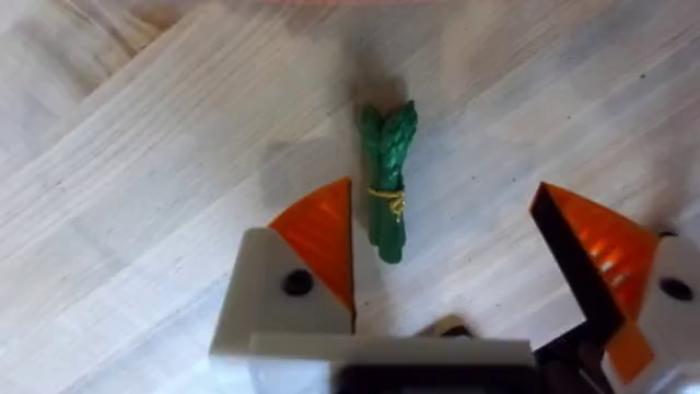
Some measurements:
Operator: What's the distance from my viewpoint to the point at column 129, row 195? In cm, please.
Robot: 24.7 centimetres.
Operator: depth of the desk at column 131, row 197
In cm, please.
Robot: 24.7 centimetres.
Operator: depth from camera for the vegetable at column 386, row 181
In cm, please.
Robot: 23.7 centimetres.
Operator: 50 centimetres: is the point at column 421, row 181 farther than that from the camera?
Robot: No.
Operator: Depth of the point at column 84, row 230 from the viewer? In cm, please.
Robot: 25.0 centimetres.
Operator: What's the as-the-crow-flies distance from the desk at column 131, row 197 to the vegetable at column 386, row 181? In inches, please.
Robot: 6.2 inches.
